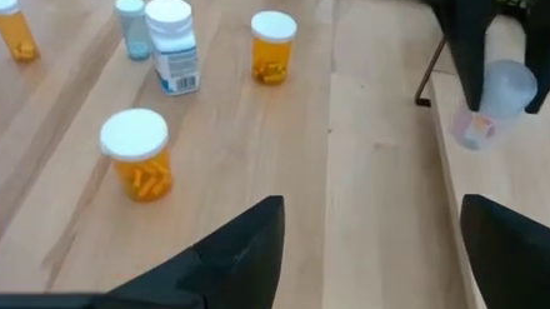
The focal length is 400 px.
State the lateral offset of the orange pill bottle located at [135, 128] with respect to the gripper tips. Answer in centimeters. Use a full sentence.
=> The lateral offset of the orange pill bottle located at [135, 128] from the gripper fingertips is 15.4 centimeters left.
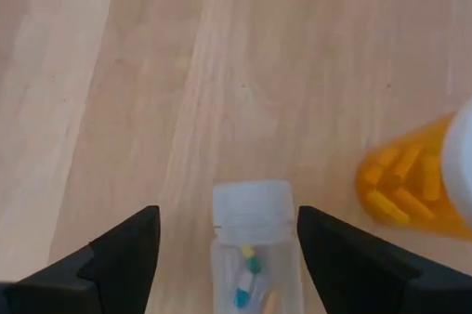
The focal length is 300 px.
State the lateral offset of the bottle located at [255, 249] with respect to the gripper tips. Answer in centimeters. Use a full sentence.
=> The lateral offset of the bottle located at [255, 249] from the gripper fingertips is 1.3 centimeters right.
